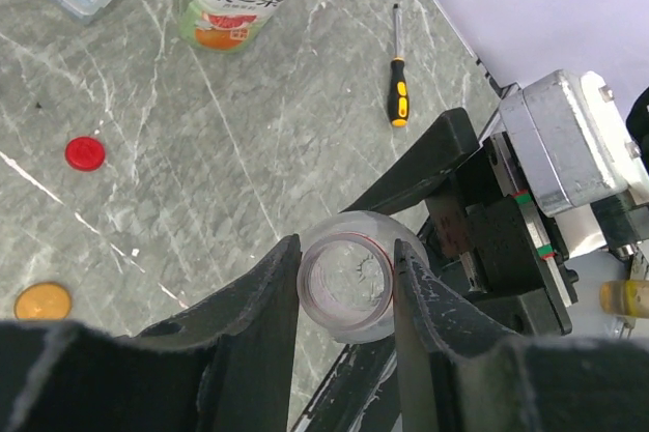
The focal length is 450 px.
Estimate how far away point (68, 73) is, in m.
0.424
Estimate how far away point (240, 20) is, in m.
0.446
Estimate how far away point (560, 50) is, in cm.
75.1
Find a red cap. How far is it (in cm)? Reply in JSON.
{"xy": [84, 151], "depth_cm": 41.4}
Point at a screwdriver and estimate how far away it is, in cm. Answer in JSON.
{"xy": [398, 101], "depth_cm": 63.4}
